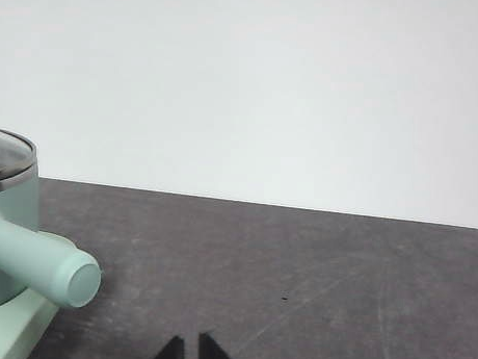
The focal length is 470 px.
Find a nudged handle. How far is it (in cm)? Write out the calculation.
Location: (43, 260)
Edge pixels: (20, 281), (49, 234)
Span in pixels = sqrt((49 - 20)**2 + (281 - 234)**2) = 55 px
Real span ~ 2.9 cm
Distance = focal length * real span / span in pixels = 470 * 2.9 / 55 = 24.8 cm
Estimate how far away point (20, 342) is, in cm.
29.2
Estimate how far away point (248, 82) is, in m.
0.655
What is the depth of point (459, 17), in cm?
59.5
